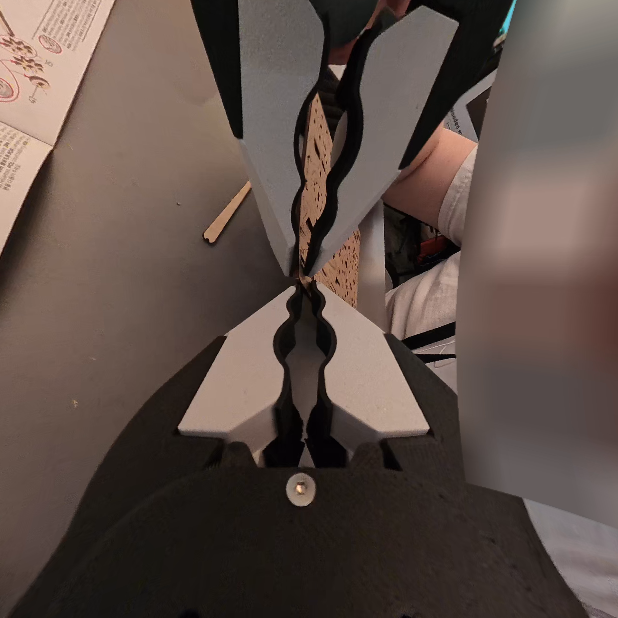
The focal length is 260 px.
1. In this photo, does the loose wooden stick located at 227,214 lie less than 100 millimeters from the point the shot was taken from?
no
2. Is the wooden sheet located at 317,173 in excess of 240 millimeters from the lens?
no
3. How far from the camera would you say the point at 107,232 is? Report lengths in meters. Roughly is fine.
0.15
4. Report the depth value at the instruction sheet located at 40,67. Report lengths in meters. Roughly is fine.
0.14
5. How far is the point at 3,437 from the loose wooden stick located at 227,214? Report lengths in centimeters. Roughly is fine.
17
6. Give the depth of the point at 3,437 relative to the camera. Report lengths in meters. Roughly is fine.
0.11
